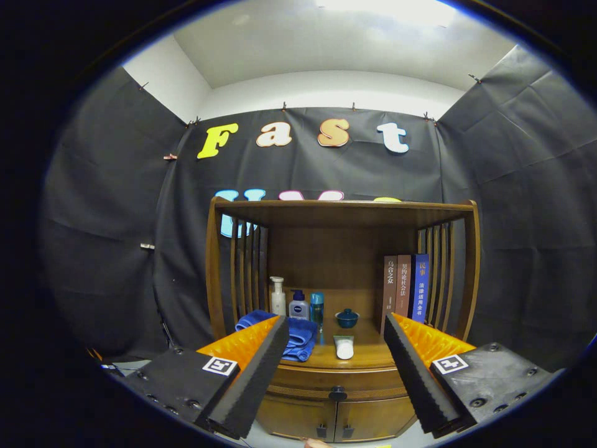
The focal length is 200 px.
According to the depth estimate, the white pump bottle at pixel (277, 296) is 570 mm from the camera.
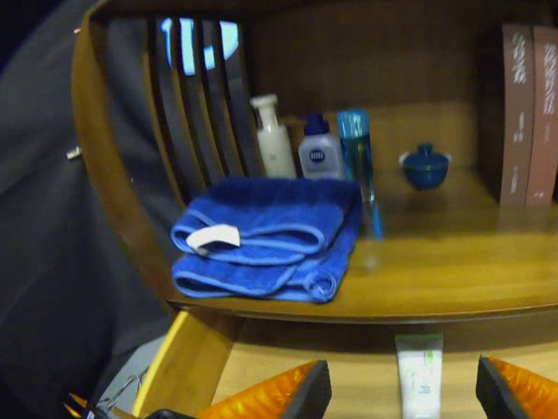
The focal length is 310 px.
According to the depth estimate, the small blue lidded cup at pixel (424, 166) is 370 mm from the camera.
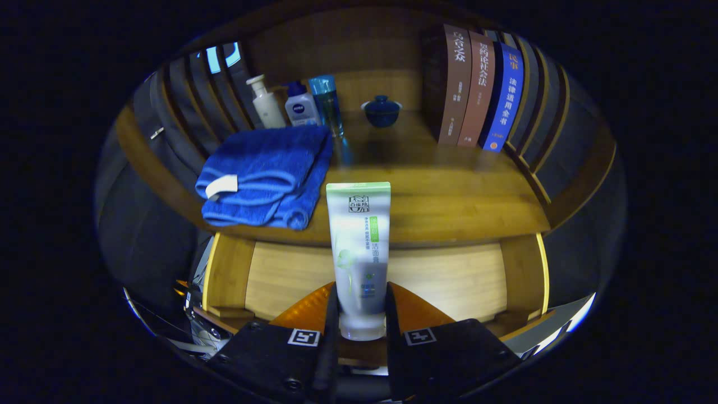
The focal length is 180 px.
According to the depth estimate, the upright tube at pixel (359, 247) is 106 mm from the camera.
